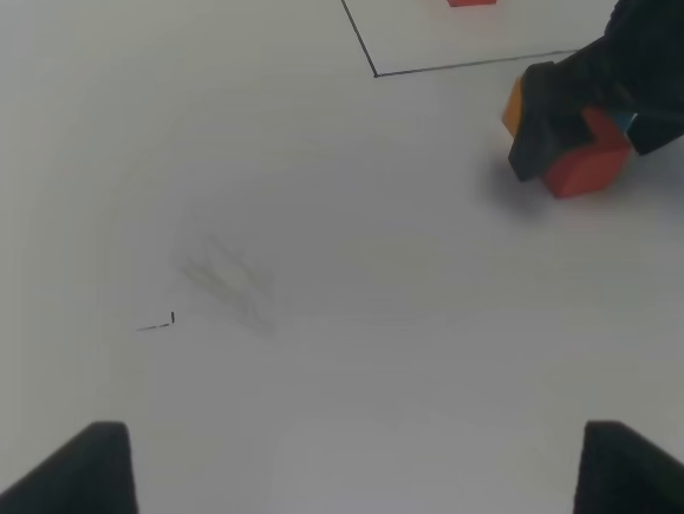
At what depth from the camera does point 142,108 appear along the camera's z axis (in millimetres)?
473

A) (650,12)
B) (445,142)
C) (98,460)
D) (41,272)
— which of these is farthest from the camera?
(445,142)

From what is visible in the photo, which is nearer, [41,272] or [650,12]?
[650,12]

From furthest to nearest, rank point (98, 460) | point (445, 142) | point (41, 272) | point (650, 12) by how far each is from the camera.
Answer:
point (445, 142), point (41, 272), point (650, 12), point (98, 460)

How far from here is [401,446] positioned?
1.162 ft

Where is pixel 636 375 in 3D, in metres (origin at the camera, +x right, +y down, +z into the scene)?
(0.158, 0.064, 0.387)

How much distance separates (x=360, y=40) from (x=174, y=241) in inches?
8.59

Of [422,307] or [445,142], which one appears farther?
[445,142]

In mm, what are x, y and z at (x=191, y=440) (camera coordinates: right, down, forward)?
(-73, 89, 348)

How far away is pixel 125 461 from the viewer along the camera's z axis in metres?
0.12

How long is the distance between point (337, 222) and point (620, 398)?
0.18 metres

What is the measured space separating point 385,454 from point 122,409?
0.13 metres

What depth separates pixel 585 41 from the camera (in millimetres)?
547

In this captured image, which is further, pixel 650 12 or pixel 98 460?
pixel 650 12

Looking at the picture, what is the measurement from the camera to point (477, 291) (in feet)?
1.35

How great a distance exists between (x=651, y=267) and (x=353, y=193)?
0.18m

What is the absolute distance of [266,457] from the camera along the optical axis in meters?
0.35

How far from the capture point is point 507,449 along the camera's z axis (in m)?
0.36

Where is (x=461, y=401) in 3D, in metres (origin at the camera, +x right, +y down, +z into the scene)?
(0.062, 0.075, 0.371)

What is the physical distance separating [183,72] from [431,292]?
0.766 ft

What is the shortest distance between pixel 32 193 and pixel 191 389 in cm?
16.2

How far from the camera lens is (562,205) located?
0.45 meters

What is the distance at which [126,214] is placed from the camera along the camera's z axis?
0.42 m
